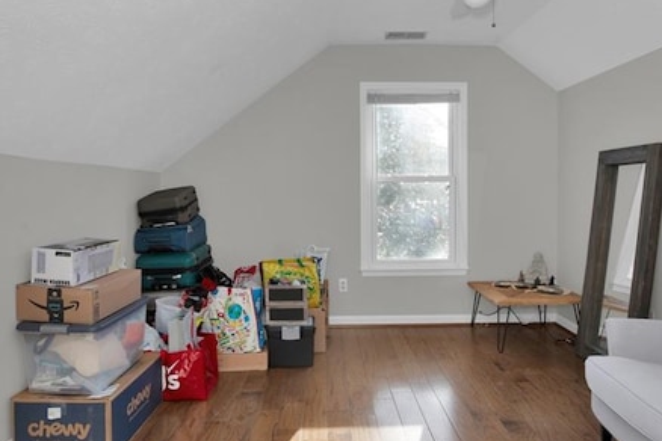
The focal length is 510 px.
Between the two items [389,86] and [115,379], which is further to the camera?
[389,86]

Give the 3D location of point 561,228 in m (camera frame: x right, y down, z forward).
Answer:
(2.04, 0.07, 4.46)

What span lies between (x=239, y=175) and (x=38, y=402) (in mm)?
2507

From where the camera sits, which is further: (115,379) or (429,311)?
(429,311)

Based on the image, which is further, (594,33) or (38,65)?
(594,33)

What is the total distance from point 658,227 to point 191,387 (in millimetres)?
2964

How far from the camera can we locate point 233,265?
4486 millimetres

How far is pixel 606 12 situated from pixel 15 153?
341cm

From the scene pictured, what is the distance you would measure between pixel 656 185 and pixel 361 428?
2278 millimetres

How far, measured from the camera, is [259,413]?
284 centimetres

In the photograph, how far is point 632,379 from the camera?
2.08m

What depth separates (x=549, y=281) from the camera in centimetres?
436

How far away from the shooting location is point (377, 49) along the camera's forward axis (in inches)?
175

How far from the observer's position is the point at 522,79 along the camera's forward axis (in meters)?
4.47

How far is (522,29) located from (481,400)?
281 centimetres

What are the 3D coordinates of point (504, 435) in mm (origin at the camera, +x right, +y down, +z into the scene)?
(863, 1071, 2558)

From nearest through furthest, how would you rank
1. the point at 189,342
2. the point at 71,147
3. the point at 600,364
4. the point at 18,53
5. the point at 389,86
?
the point at 18,53 < the point at 600,364 < the point at 71,147 < the point at 189,342 < the point at 389,86

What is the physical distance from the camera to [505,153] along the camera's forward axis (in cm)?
450

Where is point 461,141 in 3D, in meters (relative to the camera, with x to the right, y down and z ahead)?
(1.16, -0.71, 4.48)

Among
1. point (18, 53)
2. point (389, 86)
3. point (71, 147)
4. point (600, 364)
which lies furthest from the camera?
point (389, 86)

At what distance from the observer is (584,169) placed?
407cm

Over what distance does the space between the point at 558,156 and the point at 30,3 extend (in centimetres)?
417

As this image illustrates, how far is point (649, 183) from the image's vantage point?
10.2 ft
